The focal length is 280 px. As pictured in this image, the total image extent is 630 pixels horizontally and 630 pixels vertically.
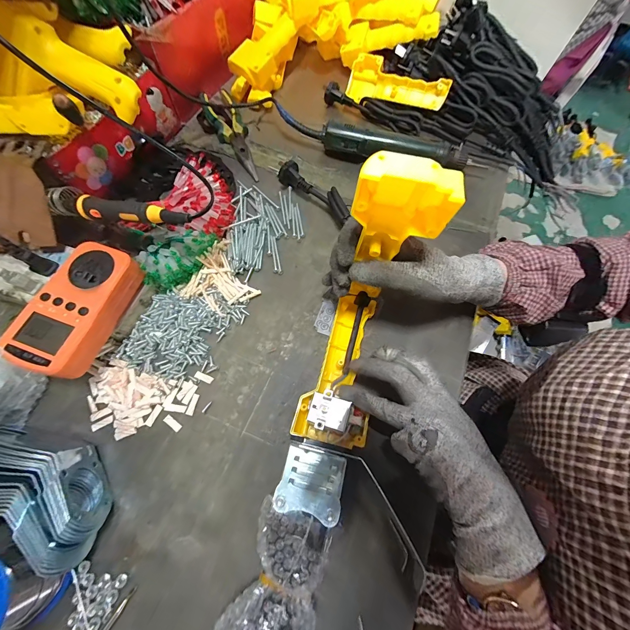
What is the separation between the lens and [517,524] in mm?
202

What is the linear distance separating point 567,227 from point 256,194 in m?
1.614

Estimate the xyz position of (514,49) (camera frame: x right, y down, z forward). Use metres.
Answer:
(0.305, -0.407, 0.427)

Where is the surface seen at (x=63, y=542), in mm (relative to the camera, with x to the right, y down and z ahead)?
(-189, 171, 209)

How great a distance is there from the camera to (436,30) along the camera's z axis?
1.431 feet

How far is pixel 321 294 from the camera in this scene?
0.346 m

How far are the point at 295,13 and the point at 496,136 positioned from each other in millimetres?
372

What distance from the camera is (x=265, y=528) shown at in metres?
0.214

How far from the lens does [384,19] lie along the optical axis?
465 mm

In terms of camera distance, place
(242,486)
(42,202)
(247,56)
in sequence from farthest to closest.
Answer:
(247,56), (42,202), (242,486)

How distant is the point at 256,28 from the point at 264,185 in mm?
292

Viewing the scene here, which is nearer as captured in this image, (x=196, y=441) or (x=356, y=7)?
(x=196, y=441)

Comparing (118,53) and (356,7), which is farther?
(356,7)

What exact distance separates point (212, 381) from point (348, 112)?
0.486 metres

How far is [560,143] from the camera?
4.563ft

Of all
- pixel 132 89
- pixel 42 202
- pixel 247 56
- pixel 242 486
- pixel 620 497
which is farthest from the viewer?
pixel 247 56

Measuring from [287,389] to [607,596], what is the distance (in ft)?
0.843

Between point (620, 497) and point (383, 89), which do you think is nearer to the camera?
point (620, 497)

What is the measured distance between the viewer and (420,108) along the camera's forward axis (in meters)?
0.449

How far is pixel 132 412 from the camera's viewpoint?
28.1 cm

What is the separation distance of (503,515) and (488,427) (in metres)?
0.199

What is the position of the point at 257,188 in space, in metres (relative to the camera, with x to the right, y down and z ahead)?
(-0.082, -0.181, 0.400)

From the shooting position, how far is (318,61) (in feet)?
1.764
